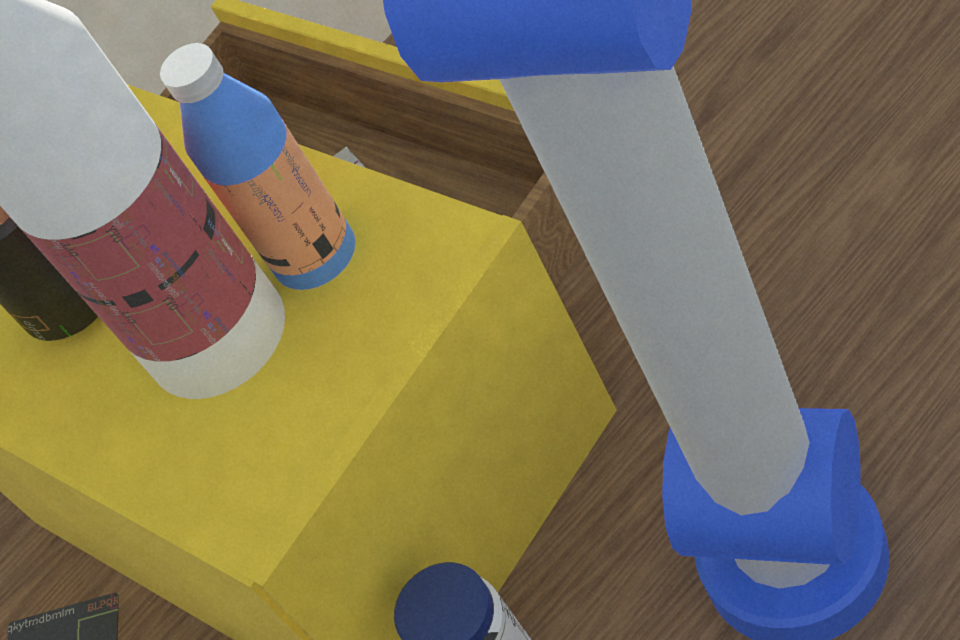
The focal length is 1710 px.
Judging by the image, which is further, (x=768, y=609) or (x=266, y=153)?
(x=768, y=609)

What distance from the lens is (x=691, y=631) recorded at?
1.028 m

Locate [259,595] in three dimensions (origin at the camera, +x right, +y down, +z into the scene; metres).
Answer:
(-0.117, 0.146, 0.903)

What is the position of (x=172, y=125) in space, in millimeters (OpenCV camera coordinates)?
(-202, -128, 1122)

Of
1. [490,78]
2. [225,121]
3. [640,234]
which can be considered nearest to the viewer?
[490,78]

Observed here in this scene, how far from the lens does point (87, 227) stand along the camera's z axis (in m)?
0.854

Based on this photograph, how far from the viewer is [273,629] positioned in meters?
0.978

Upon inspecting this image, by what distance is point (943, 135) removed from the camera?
117.6 cm

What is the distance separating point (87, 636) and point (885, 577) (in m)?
0.540

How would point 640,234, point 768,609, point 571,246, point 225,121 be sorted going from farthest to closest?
point 571,246
point 768,609
point 225,121
point 640,234

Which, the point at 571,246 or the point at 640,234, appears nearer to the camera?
the point at 640,234

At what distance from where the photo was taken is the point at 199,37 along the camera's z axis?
5.276 feet

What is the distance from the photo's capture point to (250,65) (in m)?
1.229

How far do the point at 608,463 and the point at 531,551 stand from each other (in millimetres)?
77

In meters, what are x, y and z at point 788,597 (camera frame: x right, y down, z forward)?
(0.178, 0.160, 0.982)

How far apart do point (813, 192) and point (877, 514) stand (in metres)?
0.276

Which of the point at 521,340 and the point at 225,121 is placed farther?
the point at 521,340

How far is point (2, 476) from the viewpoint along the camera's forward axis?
1128mm

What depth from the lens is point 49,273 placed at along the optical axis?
99.6 centimetres

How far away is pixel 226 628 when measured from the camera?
1105 millimetres

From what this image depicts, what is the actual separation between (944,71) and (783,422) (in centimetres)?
44.7

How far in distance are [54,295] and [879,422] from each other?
510 mm

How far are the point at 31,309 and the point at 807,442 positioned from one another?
45.7cm
